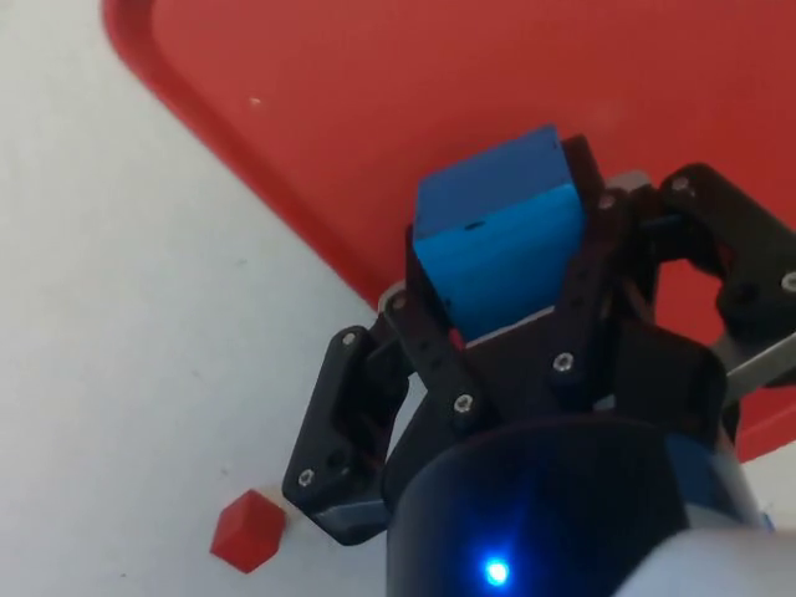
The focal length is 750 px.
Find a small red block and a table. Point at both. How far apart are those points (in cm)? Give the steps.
Small red block: at (248, 530), depth ≈ 42.4 cm
Table: at (137, 348), depth ≈ 39.8 cm
Offset in the image plane ≈ 11.5 cm
Depth offset = 42.4 - 39.8 = 2.6 cm
Straight-line distance = √(offset in the image plane² + depth offset²) = √(11.5² + 2.6²) = 11.8 cm
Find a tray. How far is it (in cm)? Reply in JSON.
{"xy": [323, 112], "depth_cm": 32.9}
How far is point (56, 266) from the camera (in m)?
0.374
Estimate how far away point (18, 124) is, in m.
0.338
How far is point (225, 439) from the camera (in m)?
0.429
